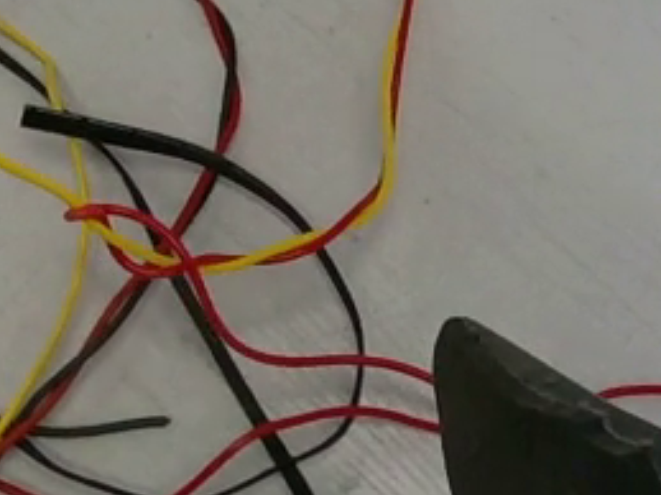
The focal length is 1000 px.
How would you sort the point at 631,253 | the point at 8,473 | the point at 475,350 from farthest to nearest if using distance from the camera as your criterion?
the point at 631,253
the point at 8,473
the point at 475,350

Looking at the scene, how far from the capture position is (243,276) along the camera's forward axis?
317mm

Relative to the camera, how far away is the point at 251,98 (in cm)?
33.4

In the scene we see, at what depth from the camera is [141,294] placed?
12.15 inches

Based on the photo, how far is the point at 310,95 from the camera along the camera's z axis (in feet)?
1.099

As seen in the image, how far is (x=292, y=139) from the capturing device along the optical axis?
330 mm

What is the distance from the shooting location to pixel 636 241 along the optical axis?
325 mm

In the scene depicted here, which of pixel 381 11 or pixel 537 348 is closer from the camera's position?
pixel 537 348

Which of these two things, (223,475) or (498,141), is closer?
(223,475)

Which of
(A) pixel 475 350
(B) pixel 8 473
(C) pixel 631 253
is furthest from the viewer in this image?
(C) pixel 631 253

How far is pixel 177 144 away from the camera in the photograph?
31.3 centimetres

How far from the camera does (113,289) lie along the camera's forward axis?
314 mm

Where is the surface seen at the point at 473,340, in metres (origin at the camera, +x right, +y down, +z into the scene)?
(0.019, 0.012, 0.138)

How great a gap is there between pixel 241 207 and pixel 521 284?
0.299 ft

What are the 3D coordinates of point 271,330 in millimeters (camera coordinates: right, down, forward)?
(-19, 26, 313)

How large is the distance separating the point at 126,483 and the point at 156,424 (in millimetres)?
20

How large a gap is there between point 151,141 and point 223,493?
0.110m

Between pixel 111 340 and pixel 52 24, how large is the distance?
115mm

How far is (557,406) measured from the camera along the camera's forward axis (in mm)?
111

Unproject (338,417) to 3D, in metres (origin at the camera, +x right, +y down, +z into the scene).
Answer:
(0.002, 0.051, 0.306)

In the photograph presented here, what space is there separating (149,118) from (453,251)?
0.356 ft

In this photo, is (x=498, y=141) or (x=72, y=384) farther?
(x=498, y=141)

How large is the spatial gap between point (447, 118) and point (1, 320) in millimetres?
159
